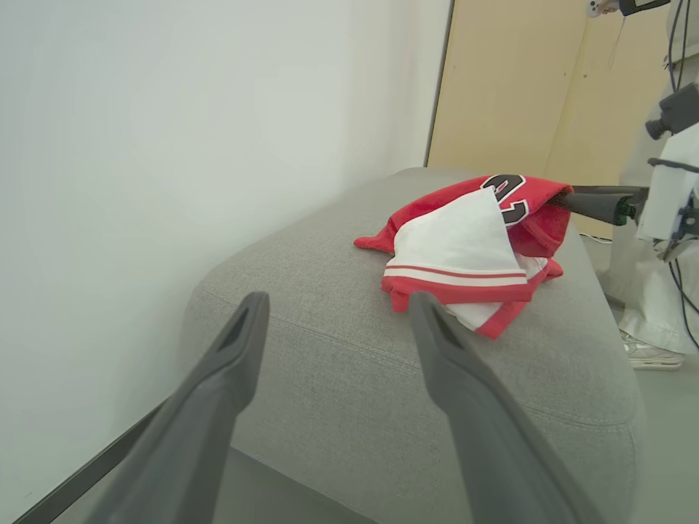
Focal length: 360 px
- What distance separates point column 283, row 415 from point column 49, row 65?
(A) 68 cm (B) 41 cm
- (B) 41 cm
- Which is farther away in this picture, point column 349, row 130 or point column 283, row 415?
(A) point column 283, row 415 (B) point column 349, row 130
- (B) point column 349, row 130
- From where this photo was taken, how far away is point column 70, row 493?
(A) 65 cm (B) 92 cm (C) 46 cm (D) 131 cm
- (C) 46 cm
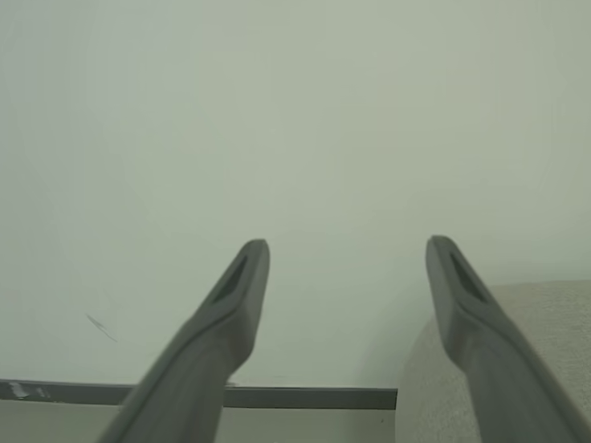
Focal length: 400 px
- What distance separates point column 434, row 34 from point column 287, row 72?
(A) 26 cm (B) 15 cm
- (B) 15 cm
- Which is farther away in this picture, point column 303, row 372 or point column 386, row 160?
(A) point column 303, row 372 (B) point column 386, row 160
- (A) point column 303, row 372
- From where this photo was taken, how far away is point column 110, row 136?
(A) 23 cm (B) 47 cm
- (B) 47 cm
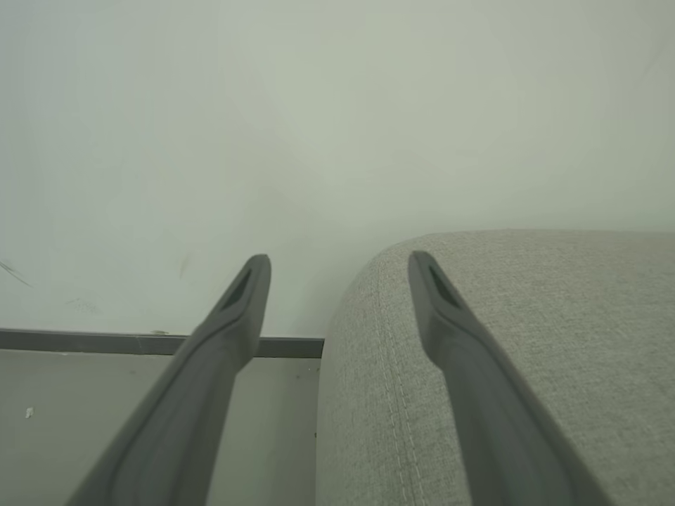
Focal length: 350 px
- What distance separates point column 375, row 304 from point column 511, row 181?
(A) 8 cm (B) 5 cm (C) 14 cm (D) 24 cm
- (D) 24 cm
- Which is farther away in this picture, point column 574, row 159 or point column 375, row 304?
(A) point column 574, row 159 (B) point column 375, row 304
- (A) point column 574, row 159
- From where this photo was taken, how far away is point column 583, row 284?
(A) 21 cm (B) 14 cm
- (A) 21 cm
